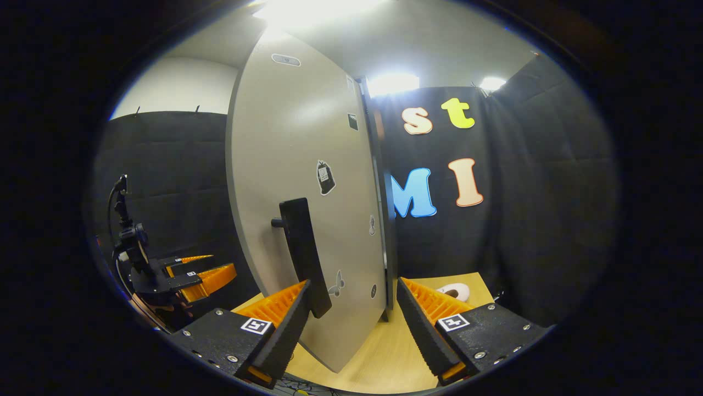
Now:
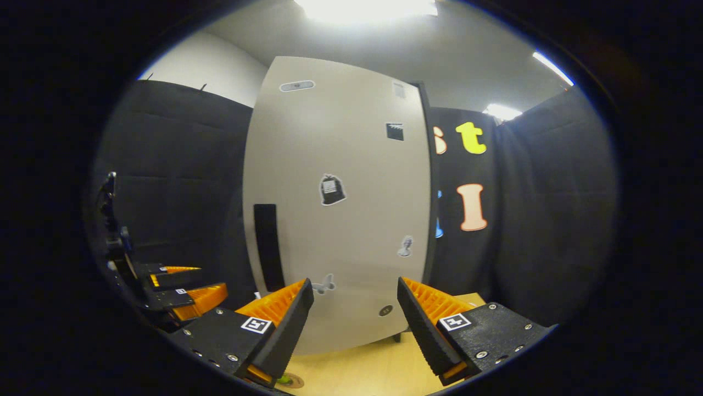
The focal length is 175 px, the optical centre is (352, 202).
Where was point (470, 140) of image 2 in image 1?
[458, 115]
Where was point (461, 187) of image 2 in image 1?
[452, 163]
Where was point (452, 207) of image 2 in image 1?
[446, 183]
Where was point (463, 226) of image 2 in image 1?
[459, 202]
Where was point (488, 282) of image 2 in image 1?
[493, 261]
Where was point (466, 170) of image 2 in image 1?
[456, 146]
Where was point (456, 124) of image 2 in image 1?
[441, 102]
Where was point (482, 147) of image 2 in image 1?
[470, 121]
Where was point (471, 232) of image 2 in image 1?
[468, 207]
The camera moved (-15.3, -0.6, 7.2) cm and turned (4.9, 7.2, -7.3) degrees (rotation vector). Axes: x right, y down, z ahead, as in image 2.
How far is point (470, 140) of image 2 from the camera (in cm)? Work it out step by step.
Match in image 1: (458, 115)
Lens distortion: too large to triangulate
Depth by eye ≈ 89.9 cm
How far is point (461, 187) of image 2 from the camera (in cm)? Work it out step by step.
Match in image 1: (452, 163)
Lens distortion: too large to triangulate
Depth by eye ≈ 86.1 cm
